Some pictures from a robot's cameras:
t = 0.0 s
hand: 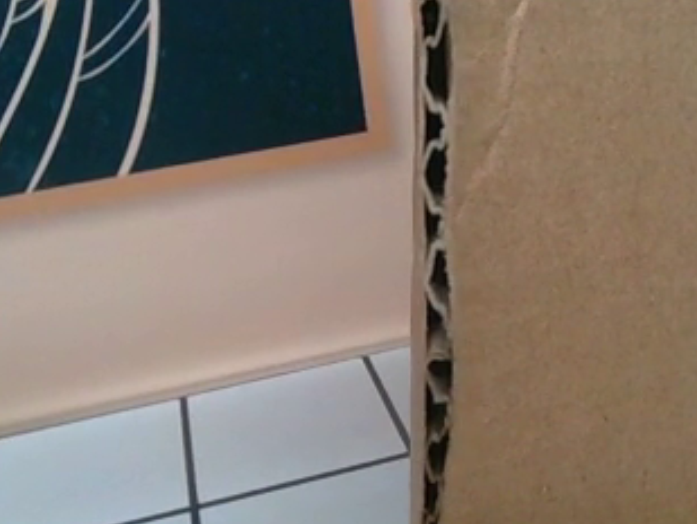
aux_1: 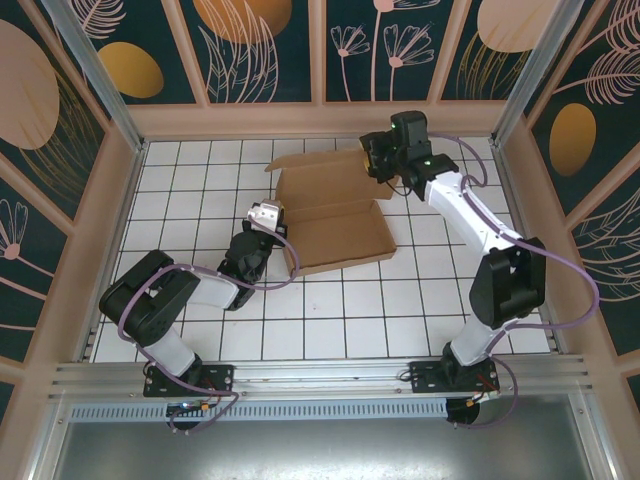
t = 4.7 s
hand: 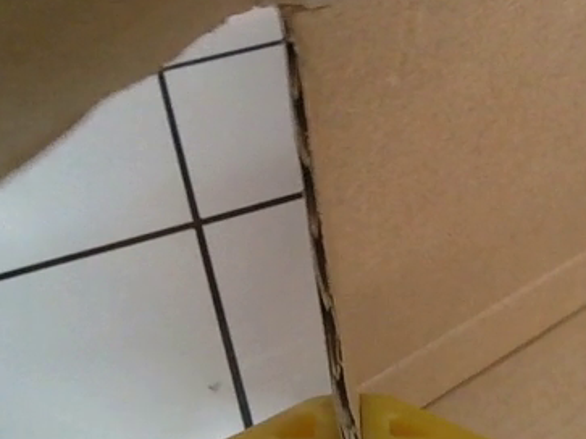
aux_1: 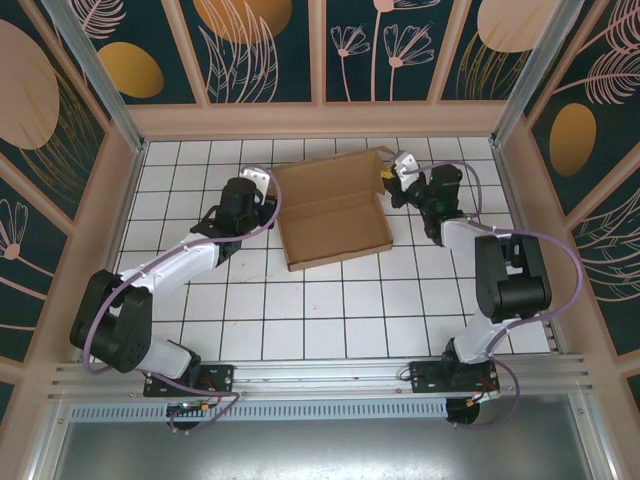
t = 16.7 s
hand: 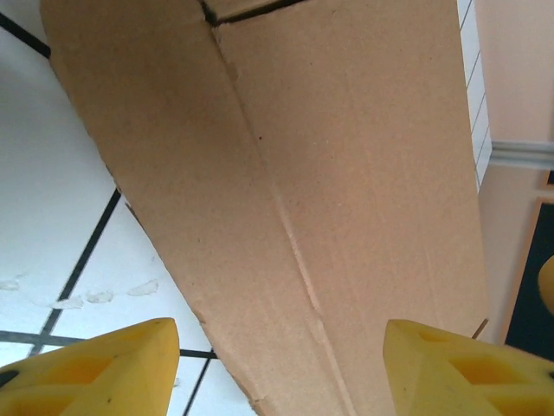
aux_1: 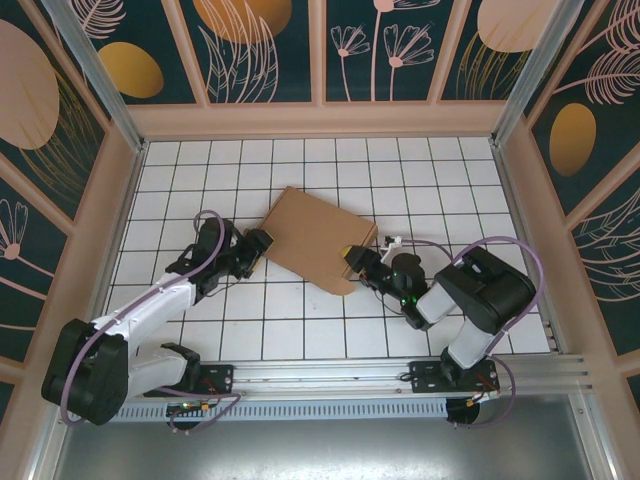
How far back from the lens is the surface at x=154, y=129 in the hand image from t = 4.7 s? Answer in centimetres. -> 33 centimetres
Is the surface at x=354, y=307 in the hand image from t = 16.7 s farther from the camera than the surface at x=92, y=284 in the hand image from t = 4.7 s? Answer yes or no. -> no
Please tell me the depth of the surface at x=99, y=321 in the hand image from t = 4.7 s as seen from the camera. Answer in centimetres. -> 28 centimetres
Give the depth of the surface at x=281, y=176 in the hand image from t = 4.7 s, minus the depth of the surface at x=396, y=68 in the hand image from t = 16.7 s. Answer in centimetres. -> 14 centimetres
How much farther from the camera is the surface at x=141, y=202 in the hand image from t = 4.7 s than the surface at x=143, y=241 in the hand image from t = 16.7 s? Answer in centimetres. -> 14 centimetres
